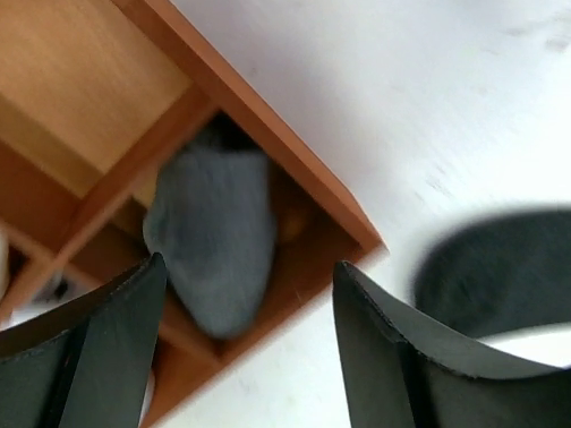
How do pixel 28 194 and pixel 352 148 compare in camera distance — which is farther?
pixel 352 148

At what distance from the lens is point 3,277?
0.182 m

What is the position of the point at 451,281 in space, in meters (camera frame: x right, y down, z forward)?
(0.093, 0.038, 0.252)

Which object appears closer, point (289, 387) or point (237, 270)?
point (237, 270)

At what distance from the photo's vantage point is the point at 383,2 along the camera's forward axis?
0.185 meters

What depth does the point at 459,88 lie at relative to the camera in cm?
21.0

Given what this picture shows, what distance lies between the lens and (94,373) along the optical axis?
0.085m

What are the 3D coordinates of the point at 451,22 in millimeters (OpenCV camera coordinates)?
(72, -83, 194)

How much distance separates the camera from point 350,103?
0.204 meters

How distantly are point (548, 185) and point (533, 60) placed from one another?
7.2cm

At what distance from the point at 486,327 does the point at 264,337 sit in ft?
0.512

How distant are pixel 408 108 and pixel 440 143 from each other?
27mm

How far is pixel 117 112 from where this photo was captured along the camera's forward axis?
0.603 ft

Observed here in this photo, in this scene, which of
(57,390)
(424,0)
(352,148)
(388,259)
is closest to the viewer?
(57,390)

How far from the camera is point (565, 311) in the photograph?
0.292 metres

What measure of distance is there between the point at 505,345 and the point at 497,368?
10.93 inches

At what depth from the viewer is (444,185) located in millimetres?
234

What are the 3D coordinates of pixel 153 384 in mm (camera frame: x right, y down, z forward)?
(-68, 88, 225)

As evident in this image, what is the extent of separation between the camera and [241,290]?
0.192m

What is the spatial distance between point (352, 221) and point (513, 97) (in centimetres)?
11.0

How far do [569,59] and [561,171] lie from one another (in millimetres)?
60

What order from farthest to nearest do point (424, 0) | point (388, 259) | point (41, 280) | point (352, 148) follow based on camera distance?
point (388, 259)
point (352, 148)
point (424, 0)
point (41, 280)

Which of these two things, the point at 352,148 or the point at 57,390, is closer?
the point at 57,390
